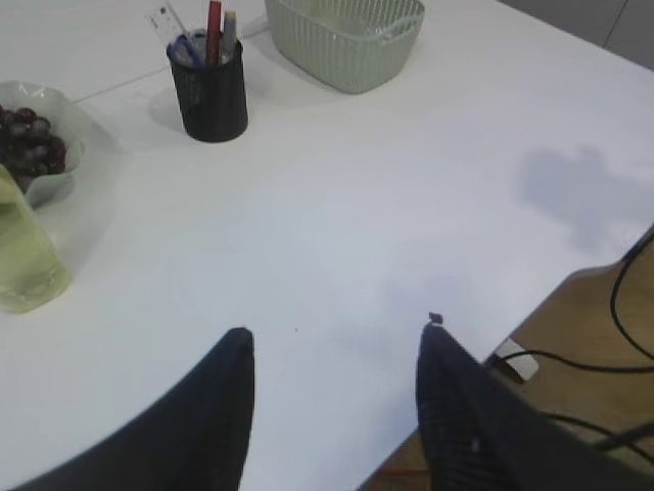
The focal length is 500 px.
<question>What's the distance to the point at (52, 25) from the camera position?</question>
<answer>about 76.4 centimetres</answer>
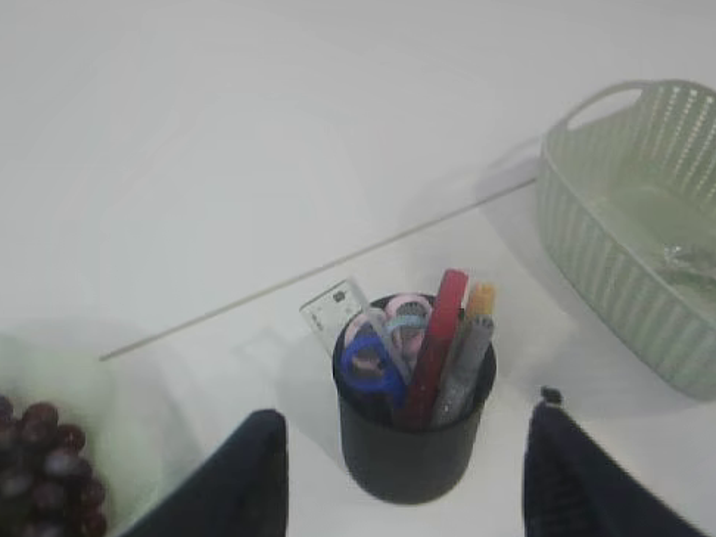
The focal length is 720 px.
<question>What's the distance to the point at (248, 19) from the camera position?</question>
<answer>about 71.2 centimetres</answer>
